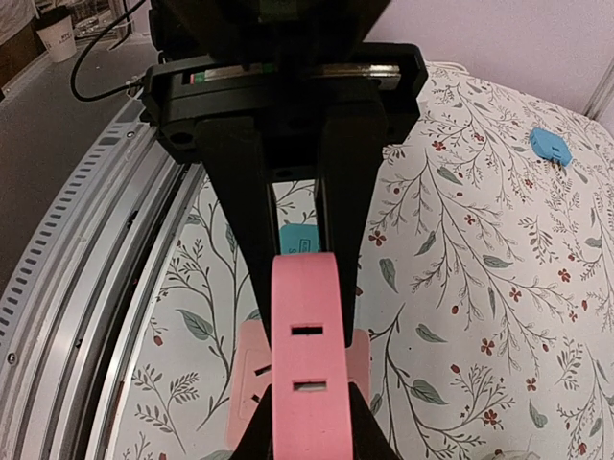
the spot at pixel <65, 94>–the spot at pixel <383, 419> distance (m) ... 0.615
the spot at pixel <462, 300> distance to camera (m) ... 0.247
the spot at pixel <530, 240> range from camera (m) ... 0.288
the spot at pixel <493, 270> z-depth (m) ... 0.265
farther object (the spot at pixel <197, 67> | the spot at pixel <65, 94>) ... spot at pixel <65, 94>
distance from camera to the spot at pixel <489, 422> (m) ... 0.188
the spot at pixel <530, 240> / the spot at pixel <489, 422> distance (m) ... 0.191
